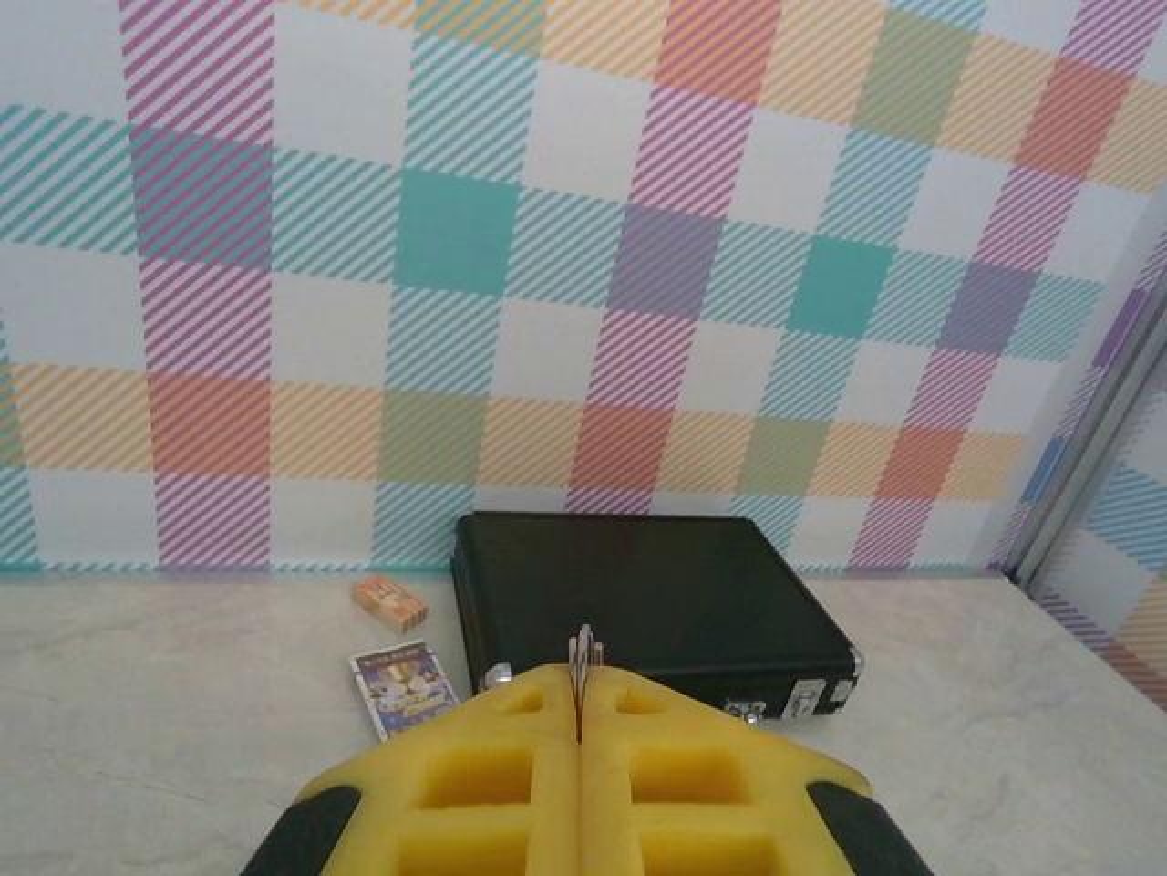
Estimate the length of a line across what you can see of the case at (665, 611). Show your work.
True span ≈ 31.4 cm
Opposite edges: (455, 586), (842, 632)
Span in pixels = √((842 − 455)² + (632 − 586)²) = 390 px
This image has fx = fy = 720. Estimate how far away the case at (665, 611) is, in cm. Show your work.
Depth = focal length × true span / span in pixels = 720 × 31.4 / 390 = 58.0 cm
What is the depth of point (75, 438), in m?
0.546
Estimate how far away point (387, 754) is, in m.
0.069
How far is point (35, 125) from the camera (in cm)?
45.3
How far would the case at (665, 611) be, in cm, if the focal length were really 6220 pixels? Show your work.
Depth = focal length × true span / span in pixels = 6220 × 31.4 / 390 = 500.8 cm
